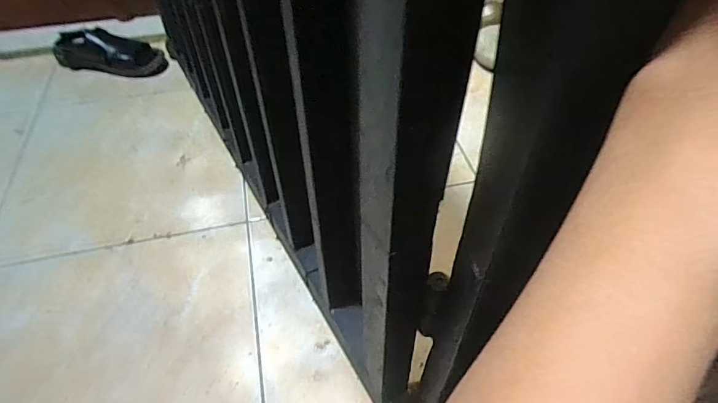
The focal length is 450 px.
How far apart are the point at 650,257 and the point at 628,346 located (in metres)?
0.025

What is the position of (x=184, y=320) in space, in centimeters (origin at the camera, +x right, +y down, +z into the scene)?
(-23.7, 16.2, 60.7)

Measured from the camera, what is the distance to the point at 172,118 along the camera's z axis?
0.831 meters

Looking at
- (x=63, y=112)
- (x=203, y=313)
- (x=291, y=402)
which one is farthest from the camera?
(x=63, y=112)

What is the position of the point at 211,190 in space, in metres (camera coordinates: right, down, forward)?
(-0.248, -0.019, 0.754)

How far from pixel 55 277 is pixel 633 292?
72.4 centimetres

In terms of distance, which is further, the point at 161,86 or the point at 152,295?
the point at 161,86

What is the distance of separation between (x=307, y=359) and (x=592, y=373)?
49.5 centimetres

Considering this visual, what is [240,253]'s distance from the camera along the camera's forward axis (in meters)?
0.673

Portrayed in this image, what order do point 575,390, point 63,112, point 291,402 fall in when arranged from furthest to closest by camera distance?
point 63,112 → point 291,402 → point 575,390

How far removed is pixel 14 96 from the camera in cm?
87.5

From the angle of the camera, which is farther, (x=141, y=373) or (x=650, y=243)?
(x=141, y=373)

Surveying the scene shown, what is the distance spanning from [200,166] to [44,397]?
39.9 centimetres

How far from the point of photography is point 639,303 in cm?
12.2

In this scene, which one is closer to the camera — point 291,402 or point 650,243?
point 650,243

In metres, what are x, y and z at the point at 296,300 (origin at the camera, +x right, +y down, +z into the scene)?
(-0.087, 0.138, 0.623)

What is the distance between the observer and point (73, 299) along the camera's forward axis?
2.083 feet

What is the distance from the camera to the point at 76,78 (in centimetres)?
90.8

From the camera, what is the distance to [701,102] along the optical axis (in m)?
0.132

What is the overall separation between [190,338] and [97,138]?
0.458 m

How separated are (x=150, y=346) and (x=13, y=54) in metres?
0.772

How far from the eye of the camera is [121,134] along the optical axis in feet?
2.712

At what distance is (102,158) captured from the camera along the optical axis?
799 millimetres
